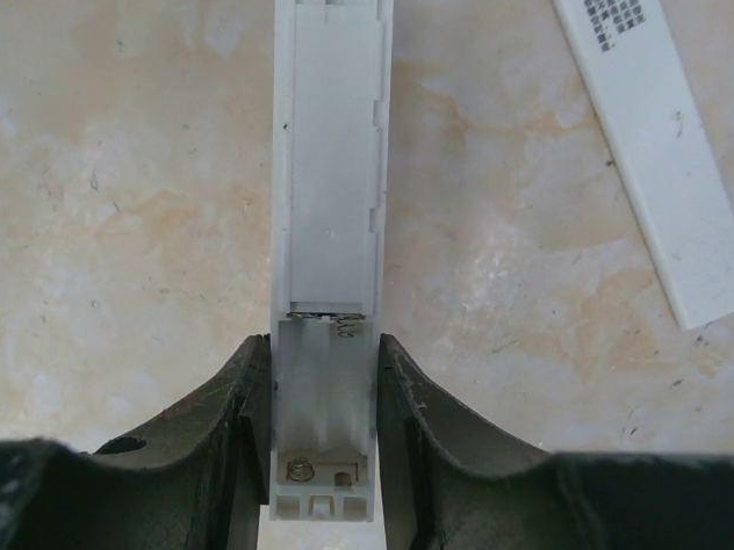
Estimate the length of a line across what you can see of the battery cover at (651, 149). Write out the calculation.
True size ~ 3.0 cm
Edges: (616, 163), (704, 130)
Size in the image = sqrt((704 - 616)**2 + (163 - 130)**2) = 94 px
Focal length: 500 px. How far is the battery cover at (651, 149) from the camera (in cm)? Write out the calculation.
Distance from the camera = focal length * true size / size in the image = 500 * 3.0 / 94 = 16.0 cm
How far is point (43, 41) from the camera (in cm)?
17.4
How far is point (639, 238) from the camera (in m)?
0.175
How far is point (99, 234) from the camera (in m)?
0.187
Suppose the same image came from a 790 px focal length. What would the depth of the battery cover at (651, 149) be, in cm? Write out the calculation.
Distance from the camera = focal length * true size / size in the image = 790 * 3.0 / 94 = 25.2 cm
